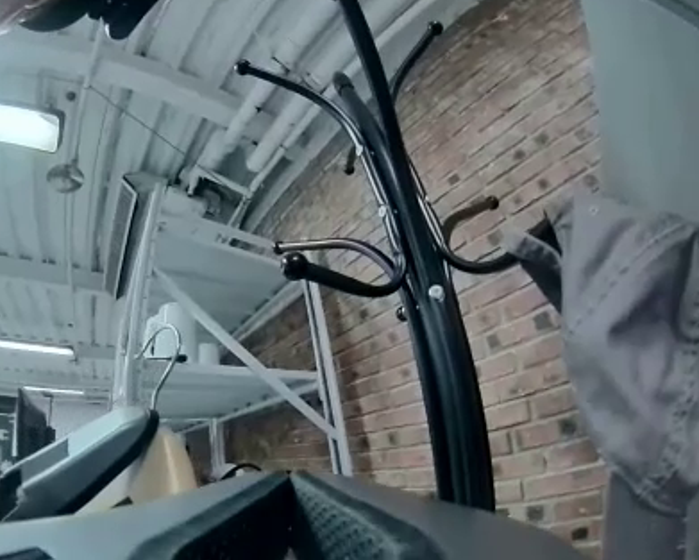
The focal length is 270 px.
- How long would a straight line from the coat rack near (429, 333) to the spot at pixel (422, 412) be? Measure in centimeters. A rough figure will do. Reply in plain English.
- From the coat rack near (429, 333) to the spot at pixel (422, 412) it is 58 centimetres.
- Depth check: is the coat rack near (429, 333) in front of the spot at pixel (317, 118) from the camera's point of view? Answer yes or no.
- yes
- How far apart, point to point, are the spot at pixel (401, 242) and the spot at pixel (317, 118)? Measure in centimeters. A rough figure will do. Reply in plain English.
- The distance of the spot at pixel (401, 242) from the spot at pixel (317, 118) is about 143 centimetres.
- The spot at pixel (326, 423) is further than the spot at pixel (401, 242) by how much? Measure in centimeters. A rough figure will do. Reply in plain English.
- Compared with the spot at pixel (401, 242), the spot at pixel (326, 423) is farther from the lens by 48 centimetres.
